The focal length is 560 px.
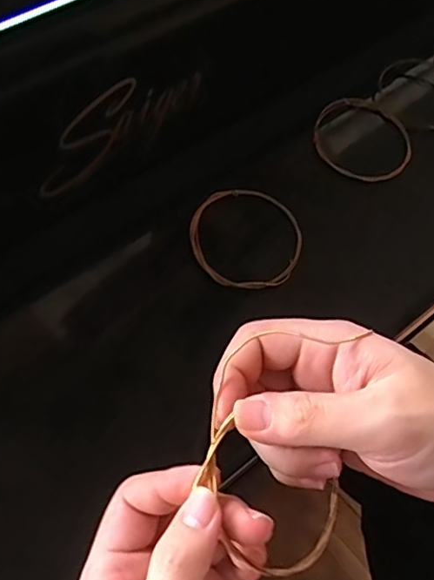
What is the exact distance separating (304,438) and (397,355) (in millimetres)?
51

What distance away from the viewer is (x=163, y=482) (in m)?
0.222

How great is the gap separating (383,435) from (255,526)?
0.058m

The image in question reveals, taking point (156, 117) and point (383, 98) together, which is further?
point (383, 98)

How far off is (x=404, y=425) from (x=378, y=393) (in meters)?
0.015

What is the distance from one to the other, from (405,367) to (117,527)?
0.431 feet

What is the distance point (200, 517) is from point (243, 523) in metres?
0.016

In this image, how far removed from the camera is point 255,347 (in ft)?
0.766

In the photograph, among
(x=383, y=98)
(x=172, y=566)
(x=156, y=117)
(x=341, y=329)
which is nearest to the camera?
(x=172, y=566)

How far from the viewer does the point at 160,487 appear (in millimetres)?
221

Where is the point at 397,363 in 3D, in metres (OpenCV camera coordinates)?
(0.072, 0.029, 0.221)

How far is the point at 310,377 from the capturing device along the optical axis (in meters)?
0.237

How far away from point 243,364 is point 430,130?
278mm

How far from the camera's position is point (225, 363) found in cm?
23.1

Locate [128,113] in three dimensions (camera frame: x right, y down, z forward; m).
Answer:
(-0.053, -0.105, 0.338)

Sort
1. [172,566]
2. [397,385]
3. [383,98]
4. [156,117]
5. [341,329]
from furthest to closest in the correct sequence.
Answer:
[383,98] → [156,117] → [341,329] → [397,385] → [172,566]

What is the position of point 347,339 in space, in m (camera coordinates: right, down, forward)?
(0.054, 0.020, 0.228)

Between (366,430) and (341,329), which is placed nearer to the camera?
(366,430)

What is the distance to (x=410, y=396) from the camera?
209 mm

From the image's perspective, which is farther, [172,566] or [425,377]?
[425,377]

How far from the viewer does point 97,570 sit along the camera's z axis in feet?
0.722

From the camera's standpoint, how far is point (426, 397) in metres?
0.212

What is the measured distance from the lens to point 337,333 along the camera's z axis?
23.2 centimetres
